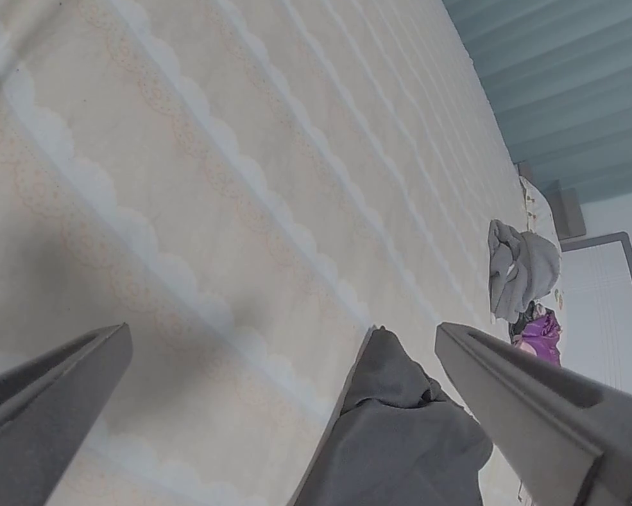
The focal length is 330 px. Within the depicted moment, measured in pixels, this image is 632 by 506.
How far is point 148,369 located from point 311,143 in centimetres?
18.3

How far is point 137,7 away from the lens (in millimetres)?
132

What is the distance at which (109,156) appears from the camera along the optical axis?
128mm

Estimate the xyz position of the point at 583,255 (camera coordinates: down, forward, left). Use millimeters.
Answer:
(79, 1388, -1278)

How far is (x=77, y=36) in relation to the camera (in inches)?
4.34

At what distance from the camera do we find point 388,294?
304 millimetres

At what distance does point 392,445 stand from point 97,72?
312 mm

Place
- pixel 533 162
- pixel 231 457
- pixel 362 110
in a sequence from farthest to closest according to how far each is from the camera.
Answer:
1. pixel 533 162
2. pixel 362 110
3. pixel 231 457

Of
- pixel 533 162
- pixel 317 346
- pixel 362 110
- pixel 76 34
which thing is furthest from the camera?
pixel 533 162

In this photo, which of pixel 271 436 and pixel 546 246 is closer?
pixel 271 436

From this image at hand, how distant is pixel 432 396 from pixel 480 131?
74.3 centimetres

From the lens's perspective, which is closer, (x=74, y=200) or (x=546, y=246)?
(x=74, y=200)

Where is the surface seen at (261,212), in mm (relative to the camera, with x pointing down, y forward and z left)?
(-24, 197, 33)

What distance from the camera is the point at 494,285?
59.0 centimetres

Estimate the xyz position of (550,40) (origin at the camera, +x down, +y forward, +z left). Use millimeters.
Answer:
(-844, 1081, -1054)

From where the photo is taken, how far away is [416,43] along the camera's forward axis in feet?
1.657

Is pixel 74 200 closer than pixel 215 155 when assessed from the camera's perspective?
Yes

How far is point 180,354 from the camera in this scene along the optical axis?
0.151 meters

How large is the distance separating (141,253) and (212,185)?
0.177 feet

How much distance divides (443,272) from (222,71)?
0.348 m

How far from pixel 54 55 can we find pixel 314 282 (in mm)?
199

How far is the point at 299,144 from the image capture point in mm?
229

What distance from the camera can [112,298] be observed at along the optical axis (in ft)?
0.420
